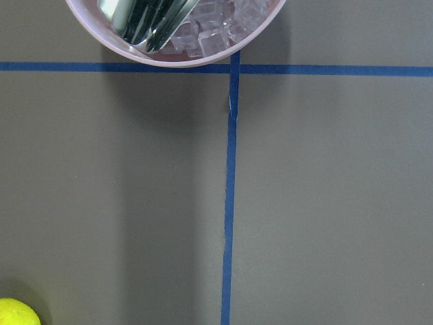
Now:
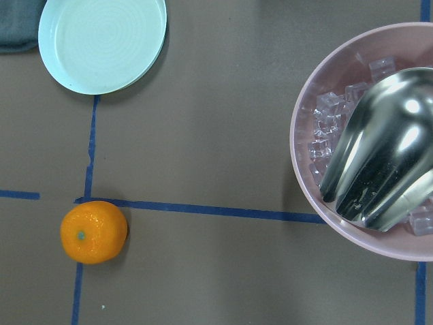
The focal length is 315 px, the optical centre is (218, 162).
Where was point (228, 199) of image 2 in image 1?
[47, 54]
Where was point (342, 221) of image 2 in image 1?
[130, 47]
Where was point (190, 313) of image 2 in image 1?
[19, 173]
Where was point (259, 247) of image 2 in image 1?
[80, 101]
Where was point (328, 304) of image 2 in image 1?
[149, 151]
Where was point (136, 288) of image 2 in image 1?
out of view
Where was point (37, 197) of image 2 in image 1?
out of view
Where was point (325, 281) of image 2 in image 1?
[146, 130]
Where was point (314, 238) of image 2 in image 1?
[133, 87]
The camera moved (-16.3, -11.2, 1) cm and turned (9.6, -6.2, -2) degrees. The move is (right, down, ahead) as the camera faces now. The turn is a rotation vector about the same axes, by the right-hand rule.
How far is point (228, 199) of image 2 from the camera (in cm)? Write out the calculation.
Same point in image 1: (47, 54)
Lens distortion: small
Corrected for the turn = (47, 54) rotated by (-9.6, 6.2, 2) degrees = (97, 109)
Disparity in x = 97 - 228 = -131 px
Pixels from centre = 97 - 218 = -121 px
Depth = (focal length × move right - pixels from centre × move ahead) / disparity = (315 × (-16.3) - (-121) × 1) / (-131) = (-5134.5 - (-121)) / (-131) = -5013.5 / (-131) = 38.3 cm
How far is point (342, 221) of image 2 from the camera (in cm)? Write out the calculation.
Same point in image 1: (130, 47)
Lens distortion: small
Corrected for the turn = (130, 47) rotated by (-9.6, 6.2, 2) degrees = (172, 104)
Disparity in x = 172 - 342 = -170 px
Pixels from centre = 172 - 218 = -46 px
Depth = (focal length × move right - pixels from centre × move ahead) / disparity = (315 × (-16.3) - (-46) × 1) / (-170) = (-5134.5 - (-46)) / (-170) = -5088.5 / (-170) = 29.9 cm
